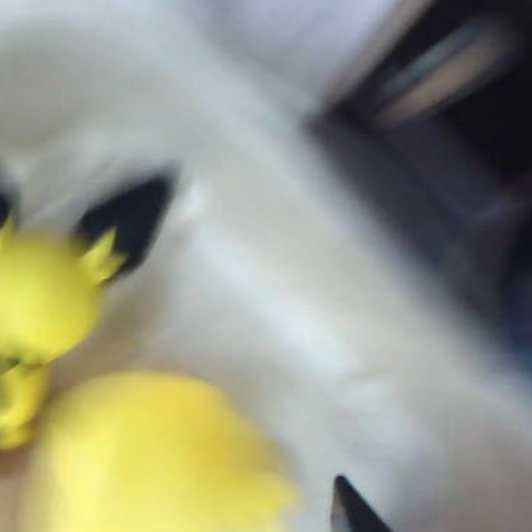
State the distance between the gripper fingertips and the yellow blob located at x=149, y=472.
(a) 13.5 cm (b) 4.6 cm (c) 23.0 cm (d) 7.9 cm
(b)
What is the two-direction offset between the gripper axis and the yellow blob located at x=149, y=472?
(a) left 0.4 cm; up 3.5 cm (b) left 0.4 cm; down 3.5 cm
(b)
